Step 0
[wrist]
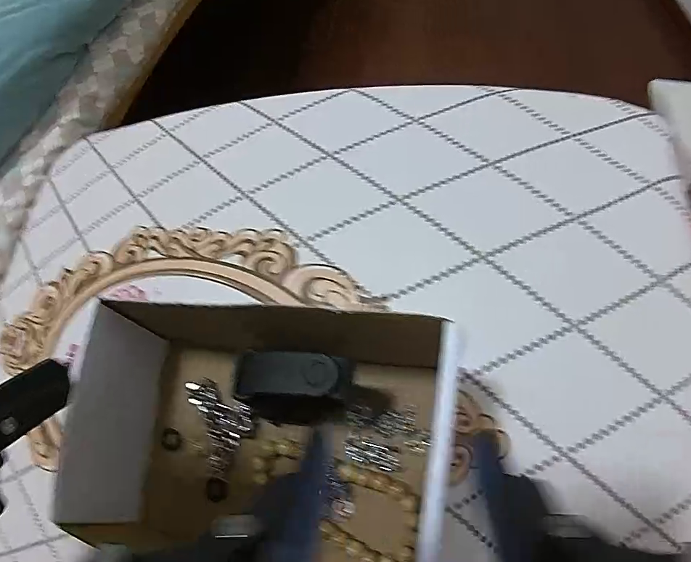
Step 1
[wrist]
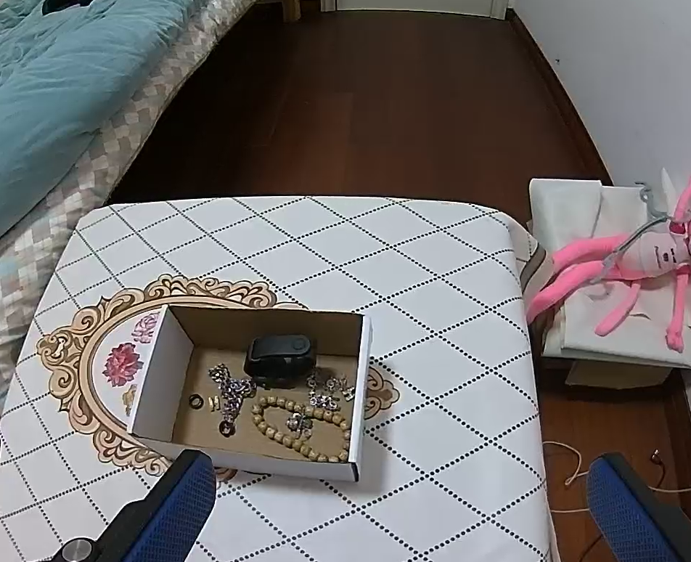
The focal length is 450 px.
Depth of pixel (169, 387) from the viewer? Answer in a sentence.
Pixel (169, 387) is at a depth of 370 millimetres.
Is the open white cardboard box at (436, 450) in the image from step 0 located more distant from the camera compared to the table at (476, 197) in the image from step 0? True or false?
false
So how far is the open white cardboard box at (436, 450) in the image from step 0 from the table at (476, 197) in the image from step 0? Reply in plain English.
Straight-line distance, the open white cardboard box at (436, 450) in the image from step 0 to the table at (476, 197) in the image from step 0: 166 millimetres.
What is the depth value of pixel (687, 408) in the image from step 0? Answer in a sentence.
The distance between the lens and pixel (687, 408) in the image from step 0 is 177 millimetres.
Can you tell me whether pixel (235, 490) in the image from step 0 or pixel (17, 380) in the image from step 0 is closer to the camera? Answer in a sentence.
Of pixel (235, 490) in the image from step 0 and pixel (17, 380) in the image from step 0, the shallower in depth is pixel (17, 380) in the image from step 0.
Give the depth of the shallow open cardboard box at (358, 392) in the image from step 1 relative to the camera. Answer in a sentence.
From the lens, the shallow open cardboard box at (358, 392) in the image from step 1 is about 313 millimetres away.
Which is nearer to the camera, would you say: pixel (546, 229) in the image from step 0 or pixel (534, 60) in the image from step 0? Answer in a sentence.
Pixel (546, 229) in the image from step 0 and pixel (534, 60) in the image from step 0 differ in depth, and the closer of them is pixel (546, 229) in the image from step 0.
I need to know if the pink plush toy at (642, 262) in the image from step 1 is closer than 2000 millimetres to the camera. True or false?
true
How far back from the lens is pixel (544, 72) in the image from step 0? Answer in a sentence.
The camera sees pixel (544, 72) in the image from step 0 at a depth of 876 millimetres.
